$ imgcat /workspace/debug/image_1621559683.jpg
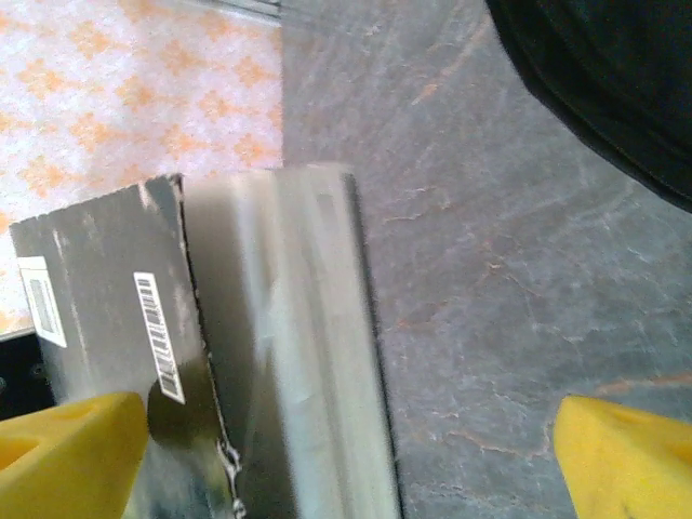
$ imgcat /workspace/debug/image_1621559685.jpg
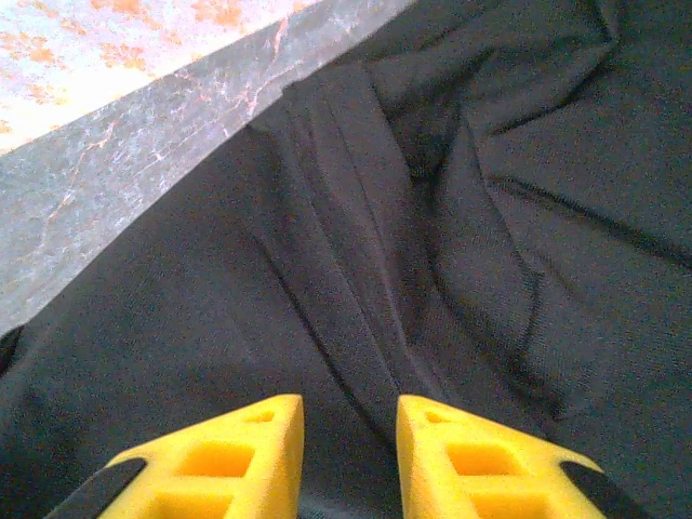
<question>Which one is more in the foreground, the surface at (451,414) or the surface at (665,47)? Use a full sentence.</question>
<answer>The surface at (451,414) and the surface at (665,47) differ in depth, and the closer of them is the surface at (451,414).</answer>
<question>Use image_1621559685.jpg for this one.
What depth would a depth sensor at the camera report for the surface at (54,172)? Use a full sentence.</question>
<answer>The depth of the surface at (54,172) is 0.58 meters.</answer>
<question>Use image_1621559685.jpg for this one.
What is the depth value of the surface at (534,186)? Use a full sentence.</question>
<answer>The surface at (534,186) appears at a camera distance of 0.19 meters.</answer>
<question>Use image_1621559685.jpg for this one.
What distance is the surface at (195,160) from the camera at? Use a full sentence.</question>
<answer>The distance from the camera to the surface at (195,160) comes out to 0.45 meters.</answer>
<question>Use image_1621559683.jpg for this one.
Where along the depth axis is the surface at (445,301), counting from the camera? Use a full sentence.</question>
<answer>Judging by eye, the surface at (445,301) is 0.34 meters from the camera.</answer>
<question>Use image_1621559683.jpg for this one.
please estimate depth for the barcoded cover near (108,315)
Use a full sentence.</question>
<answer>Along the camera's viewing axis, the barcoded cover near (108,315) is 0.10 meters out.</answer>
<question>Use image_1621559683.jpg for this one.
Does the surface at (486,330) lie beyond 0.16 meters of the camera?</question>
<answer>yes</answer>
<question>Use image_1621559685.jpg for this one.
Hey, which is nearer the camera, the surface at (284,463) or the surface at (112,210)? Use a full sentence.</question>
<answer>Checking the surface at (284,463) against the surface at (112,210), the one with less depth is the surface at (284,463).</answer>
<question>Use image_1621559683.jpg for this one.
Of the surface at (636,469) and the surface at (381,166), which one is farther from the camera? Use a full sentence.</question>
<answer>Of the surface at (381,166) and the surface at (636,469), the one with the larger depth is the surface at (381,166).</answer>
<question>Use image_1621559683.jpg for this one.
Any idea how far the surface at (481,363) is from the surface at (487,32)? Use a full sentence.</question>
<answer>The 3D distance between the surface at (481,363) and the surface at (487,32) comes to 0.24 meters.</answer>
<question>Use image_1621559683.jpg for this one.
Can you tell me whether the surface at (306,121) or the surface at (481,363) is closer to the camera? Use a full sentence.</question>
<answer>Of the surface at (481,363) and the surface at (306,121), the one nearer the lens is the surface at (481,363).</answer>
